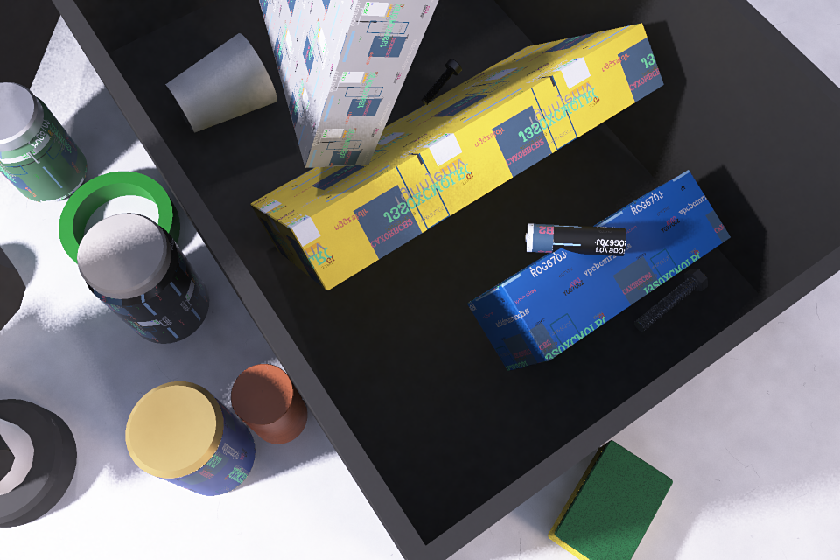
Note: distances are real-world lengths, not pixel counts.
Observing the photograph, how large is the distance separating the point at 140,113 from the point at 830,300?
598 millimetres

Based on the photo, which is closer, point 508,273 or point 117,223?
point 117,223

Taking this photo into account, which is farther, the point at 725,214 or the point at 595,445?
the point at 725,214

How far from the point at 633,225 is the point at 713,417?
0.636 ft

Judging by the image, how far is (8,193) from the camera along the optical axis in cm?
70.7

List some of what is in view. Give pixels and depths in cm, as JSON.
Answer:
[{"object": "cup", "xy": [222, 86], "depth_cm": 68.0}, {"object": "cylinder", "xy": [269, 403], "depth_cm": 55.2}]

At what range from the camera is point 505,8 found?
0.78 metres

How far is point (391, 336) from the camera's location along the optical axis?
0.66 meters

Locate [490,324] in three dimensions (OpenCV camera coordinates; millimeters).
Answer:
(54, 34, 571)

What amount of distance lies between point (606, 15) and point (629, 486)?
0.39m

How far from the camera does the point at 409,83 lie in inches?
29.72

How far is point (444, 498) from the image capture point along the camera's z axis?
0.61 metres

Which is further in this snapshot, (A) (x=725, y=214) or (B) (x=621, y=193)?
(B) (x=621, y=193)

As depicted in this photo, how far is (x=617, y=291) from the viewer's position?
1.802ft

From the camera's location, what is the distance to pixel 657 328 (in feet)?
2.17

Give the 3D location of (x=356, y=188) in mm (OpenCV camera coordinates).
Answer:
(-44, -63, 517)

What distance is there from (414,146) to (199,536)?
35.0 centimetres

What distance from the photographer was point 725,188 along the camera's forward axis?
2.082ft
